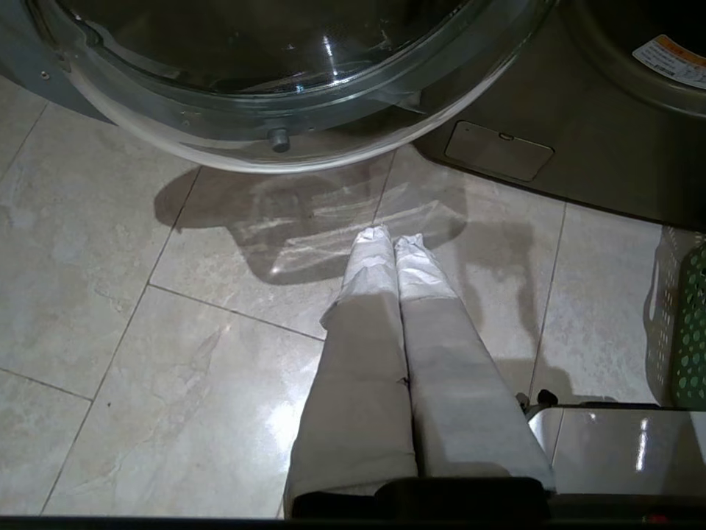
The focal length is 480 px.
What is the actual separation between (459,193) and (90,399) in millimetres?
750

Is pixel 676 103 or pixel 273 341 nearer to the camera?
pixel 676 103

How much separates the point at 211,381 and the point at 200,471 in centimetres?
14.2

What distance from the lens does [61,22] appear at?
0.36 meters

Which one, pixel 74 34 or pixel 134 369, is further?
pixel 134 369

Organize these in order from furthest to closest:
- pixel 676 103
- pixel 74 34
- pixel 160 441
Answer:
pixel 160 441, pixel 676 103, pixel 74 34

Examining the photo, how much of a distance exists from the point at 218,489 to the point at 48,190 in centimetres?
63.5

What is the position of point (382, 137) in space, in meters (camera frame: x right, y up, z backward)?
(0.025, 0.110, -0.415)

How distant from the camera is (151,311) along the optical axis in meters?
0.83

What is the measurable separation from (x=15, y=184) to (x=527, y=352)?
1.00 meters

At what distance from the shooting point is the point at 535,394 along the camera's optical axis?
80.3 cm

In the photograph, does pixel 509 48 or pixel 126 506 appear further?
pixel 126 506

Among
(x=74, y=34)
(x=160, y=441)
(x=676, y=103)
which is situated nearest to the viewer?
(x=74, y=34)

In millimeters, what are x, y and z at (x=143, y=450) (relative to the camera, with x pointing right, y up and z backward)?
(-342, -301, -761)

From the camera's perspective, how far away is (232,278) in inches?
33.54

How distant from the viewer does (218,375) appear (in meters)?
0.80

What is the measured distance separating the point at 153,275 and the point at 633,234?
896 millimetres

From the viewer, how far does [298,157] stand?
400 millimetres

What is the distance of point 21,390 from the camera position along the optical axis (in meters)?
0.78

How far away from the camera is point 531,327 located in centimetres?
84.0

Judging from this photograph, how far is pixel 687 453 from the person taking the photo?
529mm

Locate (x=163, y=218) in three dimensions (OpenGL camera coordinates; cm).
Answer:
(-35.4, 8.5, -88.3)

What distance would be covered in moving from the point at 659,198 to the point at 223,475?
0.88 metres
